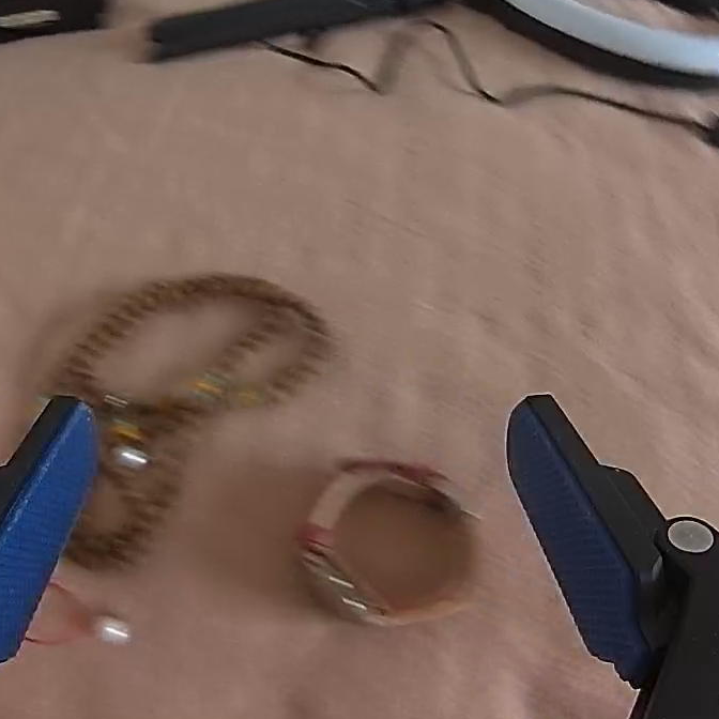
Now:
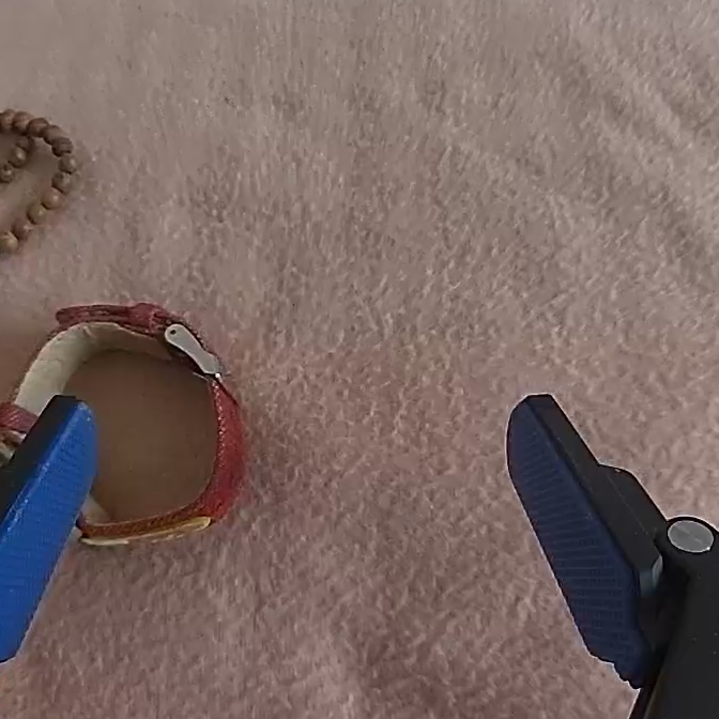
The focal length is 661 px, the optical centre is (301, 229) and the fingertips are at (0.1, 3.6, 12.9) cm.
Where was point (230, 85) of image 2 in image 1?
[443, 294]
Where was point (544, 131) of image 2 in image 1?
[654, 359]
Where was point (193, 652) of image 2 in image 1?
[425, 694]
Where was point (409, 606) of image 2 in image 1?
[567, 662]
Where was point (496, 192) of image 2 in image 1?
[624, 400]
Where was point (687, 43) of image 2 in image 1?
out of view
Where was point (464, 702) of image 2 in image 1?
out of view
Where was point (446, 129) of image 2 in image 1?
[593, 351]
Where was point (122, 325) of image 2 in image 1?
[400, 476]
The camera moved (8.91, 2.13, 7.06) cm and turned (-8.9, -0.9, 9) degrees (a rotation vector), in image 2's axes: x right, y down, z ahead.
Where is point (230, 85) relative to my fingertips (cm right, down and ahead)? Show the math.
Same point in image 1: (443, 294)
Lens distortion: small
Corrected for the turn = (443, 294) rotated by (8.9, 0.9, -9) degrees = (454, 168)
Parallax in x = 454 − 230 = 224 px
Pixels from centre = 454 − 301 = 153 px
Depth = (focal length × move right − pixels from centre × move ahead) / parallax = (661 × 8.91 − 153 × 7.06) / 224 = (5889.51 − 1080.18) / 224 = 4809.33 / 224 = 21.5 cm
Right of the camera = (x − centre x) × depth / focal length = (230 − 301) × 21.5 / 661 = -2.3 cm
Down from the camera = (y − centre y) × depth / focal length = (85 − 229) × 21.5 / 661 = -4.7 cm
Offset = (right, down, depth) − fingertips = (-2.3, -4.7, 21.5) − (0.1, 3.6, 12.9) = (-2.4, -8.3, 8.6) cm
Is that point where the fingertips would close? no
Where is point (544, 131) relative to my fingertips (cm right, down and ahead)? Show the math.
Same point in image 1: (654, 359)
Lens distortion: too large to triangulate
Estimated depth ≈ 18.1 cm
Right of the camera ≈ 7.0 cm
Down from the camera ≈ -2.8 cm
Offset = (right, down, depth) − fingertips = (7.0, -2.8, 18.1) − (0.1, 3.6, 12.9) = (6.9, -6.4, 5.2) cm
Is that point where the fingertips would close? no
